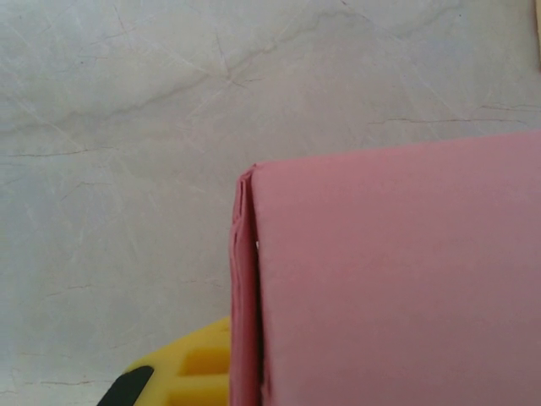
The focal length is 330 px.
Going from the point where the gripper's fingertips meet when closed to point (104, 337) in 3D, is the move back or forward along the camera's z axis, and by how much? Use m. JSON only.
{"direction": "forward", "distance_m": 0.032}

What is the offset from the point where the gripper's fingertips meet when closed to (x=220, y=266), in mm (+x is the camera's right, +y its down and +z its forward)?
(-19, -10, 40)

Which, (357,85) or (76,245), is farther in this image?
(357,85)

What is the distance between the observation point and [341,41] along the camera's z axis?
15.7 centimetres

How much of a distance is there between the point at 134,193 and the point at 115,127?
3.1 cm

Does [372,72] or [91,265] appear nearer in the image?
[91,265]

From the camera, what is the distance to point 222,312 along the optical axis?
0.129m

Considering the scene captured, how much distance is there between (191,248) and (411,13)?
0.507 ft

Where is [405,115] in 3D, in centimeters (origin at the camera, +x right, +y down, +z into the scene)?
(6.4, -4.0, 15.1)

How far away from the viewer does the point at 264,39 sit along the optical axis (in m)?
0.156

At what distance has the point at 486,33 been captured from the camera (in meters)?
0.162

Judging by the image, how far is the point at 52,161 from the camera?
138 mm

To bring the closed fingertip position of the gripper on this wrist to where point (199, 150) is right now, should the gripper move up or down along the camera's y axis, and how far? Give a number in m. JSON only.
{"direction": "up", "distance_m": 0.058}

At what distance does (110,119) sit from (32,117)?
3.3cm

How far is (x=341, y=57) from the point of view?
156mm

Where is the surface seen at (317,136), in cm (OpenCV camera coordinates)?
(2.3, -3.0, 14.6)

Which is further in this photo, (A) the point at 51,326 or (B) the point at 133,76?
(B) the point at 133,76

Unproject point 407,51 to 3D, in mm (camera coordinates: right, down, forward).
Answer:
(68, -73, 158)

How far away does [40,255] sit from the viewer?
0.130 m

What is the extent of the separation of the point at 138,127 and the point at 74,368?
0.321 ft

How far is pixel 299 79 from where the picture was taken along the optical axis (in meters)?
0.152

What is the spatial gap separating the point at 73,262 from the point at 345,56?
149mm

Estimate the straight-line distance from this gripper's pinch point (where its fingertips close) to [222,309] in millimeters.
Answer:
41
